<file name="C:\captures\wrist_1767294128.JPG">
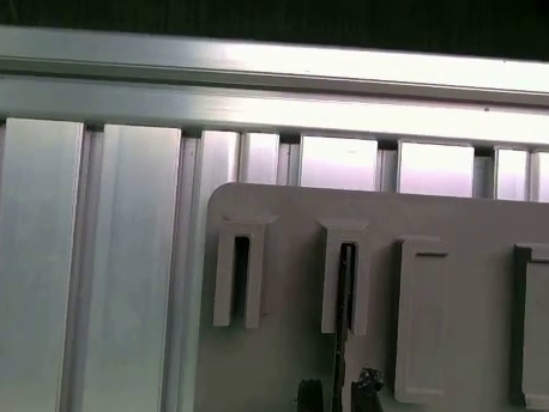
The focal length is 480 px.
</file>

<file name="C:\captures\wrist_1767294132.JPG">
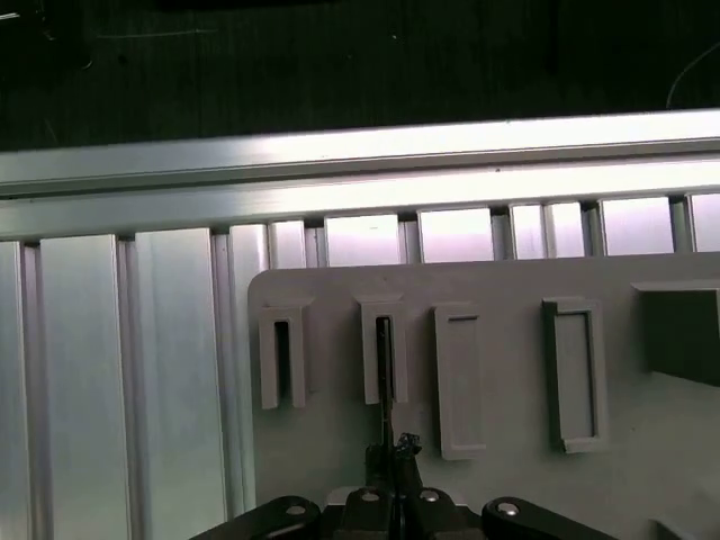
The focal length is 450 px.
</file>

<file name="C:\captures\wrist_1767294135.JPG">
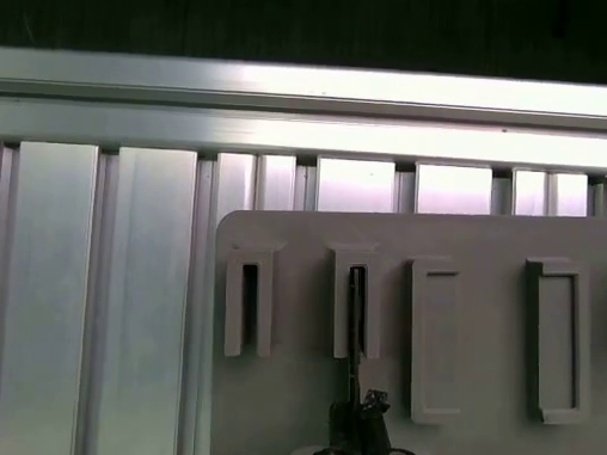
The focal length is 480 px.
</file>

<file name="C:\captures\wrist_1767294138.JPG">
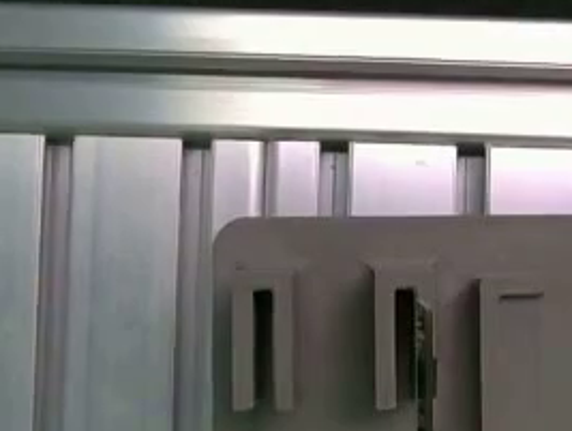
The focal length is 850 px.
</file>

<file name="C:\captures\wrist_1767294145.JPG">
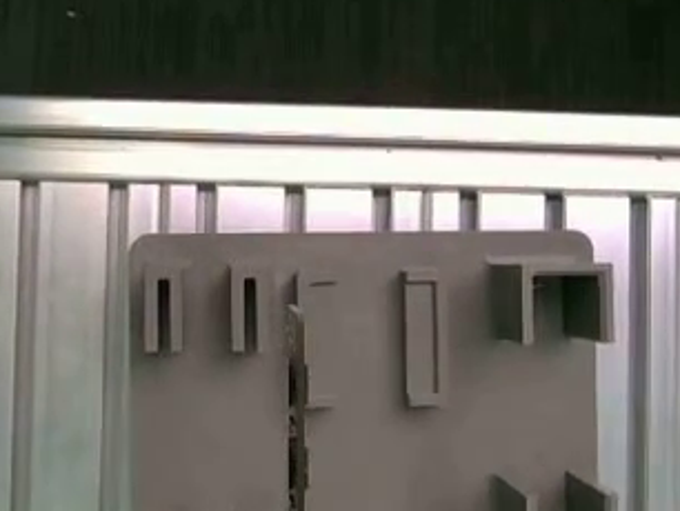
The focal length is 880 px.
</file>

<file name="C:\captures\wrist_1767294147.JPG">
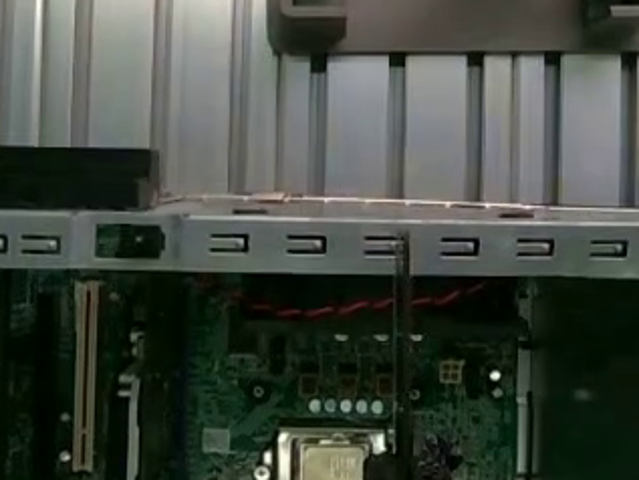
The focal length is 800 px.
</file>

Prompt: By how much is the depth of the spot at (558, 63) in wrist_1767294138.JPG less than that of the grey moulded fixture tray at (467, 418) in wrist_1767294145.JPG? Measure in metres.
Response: 0.161 m

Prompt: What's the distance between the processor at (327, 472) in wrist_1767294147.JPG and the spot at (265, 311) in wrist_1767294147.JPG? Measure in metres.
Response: 0.082 m

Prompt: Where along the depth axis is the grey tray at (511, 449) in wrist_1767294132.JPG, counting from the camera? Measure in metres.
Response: 0.179 m

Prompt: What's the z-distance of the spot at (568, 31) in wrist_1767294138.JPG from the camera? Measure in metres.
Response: 0.239 m

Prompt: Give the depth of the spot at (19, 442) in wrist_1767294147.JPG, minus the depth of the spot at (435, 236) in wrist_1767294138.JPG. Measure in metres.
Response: 0.161 m

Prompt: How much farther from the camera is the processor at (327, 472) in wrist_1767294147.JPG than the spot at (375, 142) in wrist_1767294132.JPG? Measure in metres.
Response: 0.203 m

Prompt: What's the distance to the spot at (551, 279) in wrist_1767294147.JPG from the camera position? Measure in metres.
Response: 0.368 m

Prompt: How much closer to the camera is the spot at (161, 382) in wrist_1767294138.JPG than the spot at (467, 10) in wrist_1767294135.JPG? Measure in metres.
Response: 0.742 m

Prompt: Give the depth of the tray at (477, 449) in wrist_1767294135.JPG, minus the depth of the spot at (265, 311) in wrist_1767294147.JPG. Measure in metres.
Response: -0.211 m

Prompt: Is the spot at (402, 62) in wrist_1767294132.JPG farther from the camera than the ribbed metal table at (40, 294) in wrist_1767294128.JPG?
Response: yes

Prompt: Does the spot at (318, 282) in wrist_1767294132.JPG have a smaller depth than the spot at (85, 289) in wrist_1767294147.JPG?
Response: yes

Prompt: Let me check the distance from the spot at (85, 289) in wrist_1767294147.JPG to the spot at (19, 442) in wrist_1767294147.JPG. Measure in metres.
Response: 0.083 m

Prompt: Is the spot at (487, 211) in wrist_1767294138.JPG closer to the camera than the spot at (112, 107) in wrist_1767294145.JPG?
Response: yes

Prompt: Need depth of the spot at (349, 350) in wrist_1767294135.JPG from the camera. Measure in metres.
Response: 0.169 m

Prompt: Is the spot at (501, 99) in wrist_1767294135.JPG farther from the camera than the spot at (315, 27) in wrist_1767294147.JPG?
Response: no

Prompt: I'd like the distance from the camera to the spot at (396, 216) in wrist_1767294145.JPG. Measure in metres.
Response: 0.402 m

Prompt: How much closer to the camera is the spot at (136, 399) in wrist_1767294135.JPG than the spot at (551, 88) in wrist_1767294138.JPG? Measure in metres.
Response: 0.056 m

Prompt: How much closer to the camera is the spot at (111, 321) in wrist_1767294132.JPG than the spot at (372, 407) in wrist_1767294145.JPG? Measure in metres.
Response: 0.212 m

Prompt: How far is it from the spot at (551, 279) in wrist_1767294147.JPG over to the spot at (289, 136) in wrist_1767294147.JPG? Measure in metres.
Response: 0.143 m

